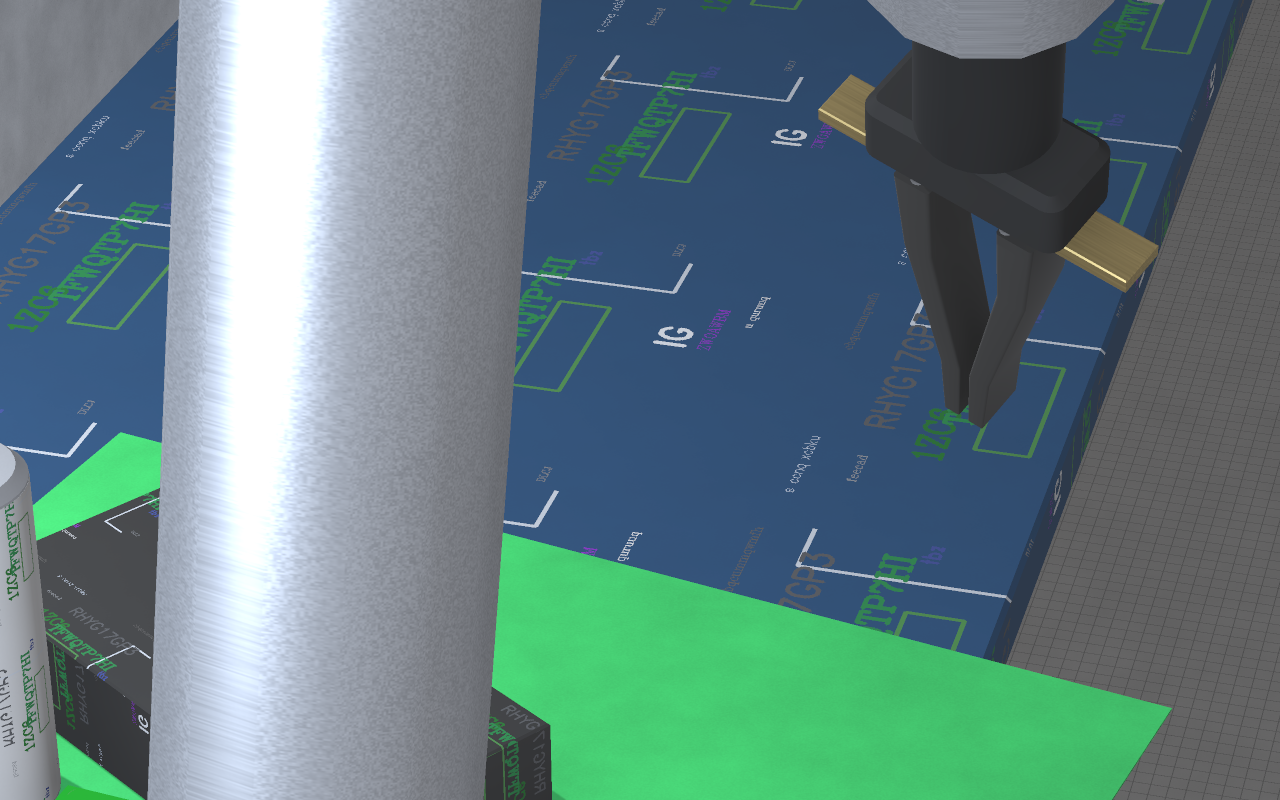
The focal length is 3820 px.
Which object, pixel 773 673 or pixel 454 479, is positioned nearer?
pixel 454 479

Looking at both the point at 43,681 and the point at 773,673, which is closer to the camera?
the point at 43,681

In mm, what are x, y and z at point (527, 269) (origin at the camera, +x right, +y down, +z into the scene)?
(-49, -57, 1660)

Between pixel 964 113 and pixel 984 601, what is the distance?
332 millimetres

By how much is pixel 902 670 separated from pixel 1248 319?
7.161 ft

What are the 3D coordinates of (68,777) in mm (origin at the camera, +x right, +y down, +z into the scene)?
(-200, 132, 1336)

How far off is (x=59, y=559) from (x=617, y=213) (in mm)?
406

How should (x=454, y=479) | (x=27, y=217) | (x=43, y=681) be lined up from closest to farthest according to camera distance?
(x=454, y=479) < (x=43, y=681) < (x=27, y=217)

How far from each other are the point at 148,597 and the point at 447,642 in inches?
20.68

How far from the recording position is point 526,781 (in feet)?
4.243

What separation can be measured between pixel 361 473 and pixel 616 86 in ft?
3.311

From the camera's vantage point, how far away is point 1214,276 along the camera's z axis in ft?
11.769

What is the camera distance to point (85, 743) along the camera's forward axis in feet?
4.407

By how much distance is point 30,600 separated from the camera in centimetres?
127.2

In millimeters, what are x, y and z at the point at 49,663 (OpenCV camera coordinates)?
(-208, 93, 1343)

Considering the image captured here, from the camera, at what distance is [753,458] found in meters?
1.521

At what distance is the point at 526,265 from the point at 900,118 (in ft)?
1.636

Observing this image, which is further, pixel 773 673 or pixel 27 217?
pixel 27 217

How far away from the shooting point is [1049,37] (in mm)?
1090

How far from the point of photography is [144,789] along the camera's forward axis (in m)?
1.320

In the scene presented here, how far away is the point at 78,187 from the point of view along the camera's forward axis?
1.731 m

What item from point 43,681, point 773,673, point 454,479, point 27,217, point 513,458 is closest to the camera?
point 454,479

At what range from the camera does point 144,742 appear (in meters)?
1.308
